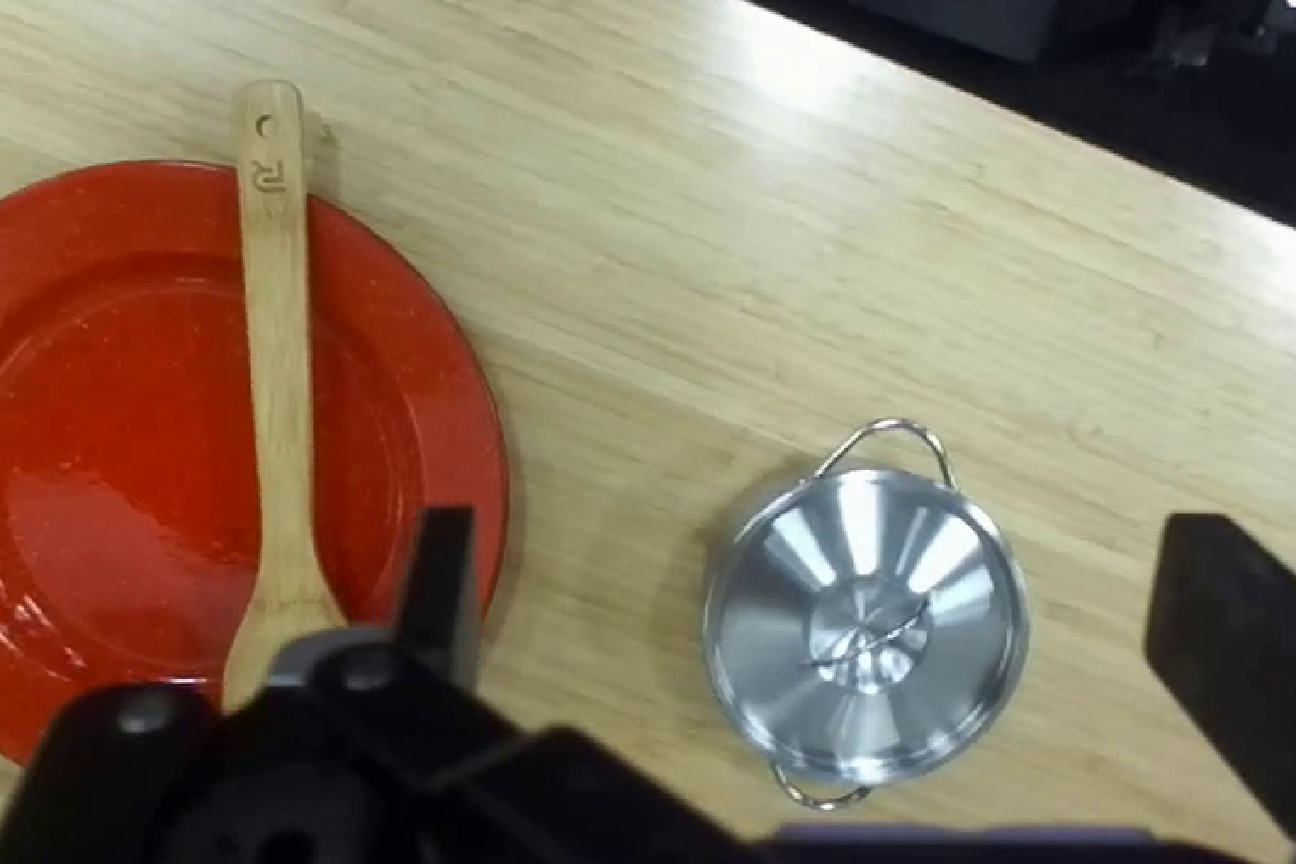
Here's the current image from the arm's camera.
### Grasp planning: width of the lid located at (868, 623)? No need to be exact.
about 12 centimeters

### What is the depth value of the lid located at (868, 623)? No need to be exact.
about 46 centimeters

